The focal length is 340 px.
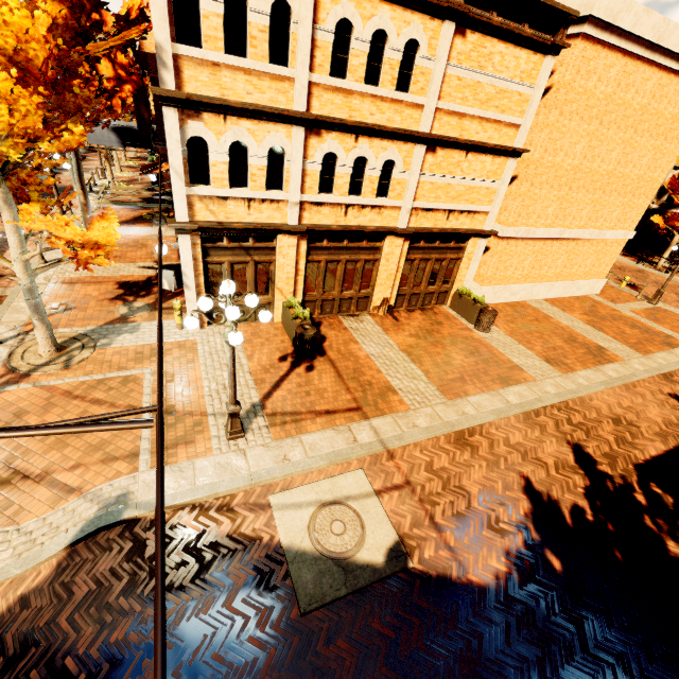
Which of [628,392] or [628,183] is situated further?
[628,183]

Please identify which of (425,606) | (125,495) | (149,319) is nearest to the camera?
(425,606)

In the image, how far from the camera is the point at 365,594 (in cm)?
549

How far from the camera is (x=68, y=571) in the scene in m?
5.21

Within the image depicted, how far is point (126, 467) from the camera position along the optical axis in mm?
6621

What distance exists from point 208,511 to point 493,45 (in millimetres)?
13864

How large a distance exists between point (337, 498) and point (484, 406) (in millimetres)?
5140

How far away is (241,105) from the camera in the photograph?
8016mm

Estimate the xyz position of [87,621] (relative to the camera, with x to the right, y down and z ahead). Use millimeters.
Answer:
(-3534, 3951, 4762)

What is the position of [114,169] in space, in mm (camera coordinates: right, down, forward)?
(-19320, -14592, 29094)

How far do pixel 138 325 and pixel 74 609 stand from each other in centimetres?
758

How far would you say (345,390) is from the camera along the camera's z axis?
9383 mm

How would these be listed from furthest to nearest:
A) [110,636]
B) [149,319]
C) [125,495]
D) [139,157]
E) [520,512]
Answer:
1. [139,157]
2. [149,319]
3. [520,512]
4. [125,495]
5. [110,636]

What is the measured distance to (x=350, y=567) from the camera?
578cm

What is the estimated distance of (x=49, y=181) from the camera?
319 inches

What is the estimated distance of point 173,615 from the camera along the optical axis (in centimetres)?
494

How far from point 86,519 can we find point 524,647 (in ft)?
24.0

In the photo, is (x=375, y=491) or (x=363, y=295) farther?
(x=363, y=295)

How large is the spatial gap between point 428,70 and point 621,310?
15.7 m

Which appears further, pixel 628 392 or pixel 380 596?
pixel 628 392

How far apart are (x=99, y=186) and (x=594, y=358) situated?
30826 mm

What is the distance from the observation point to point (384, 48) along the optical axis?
8812 mm

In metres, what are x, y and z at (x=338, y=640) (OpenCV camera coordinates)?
(-0.01, 4.40, 4.96)
